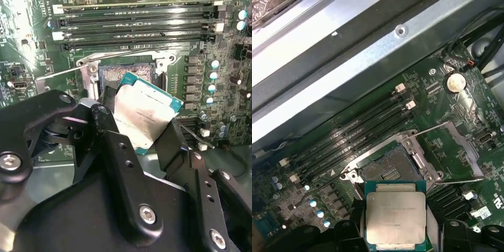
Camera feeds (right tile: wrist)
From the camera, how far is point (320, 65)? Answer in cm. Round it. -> Its depth is about 8 cm.
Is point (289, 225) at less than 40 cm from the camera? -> Yes.
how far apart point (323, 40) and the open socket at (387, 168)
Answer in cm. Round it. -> Roughly 18 cm in a straight line.
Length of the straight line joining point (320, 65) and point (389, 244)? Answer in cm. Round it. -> Somewhere around 13 cm.
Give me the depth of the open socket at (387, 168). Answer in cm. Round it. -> 23 cm or so.
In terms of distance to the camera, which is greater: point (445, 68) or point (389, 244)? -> I think point (445, 68).
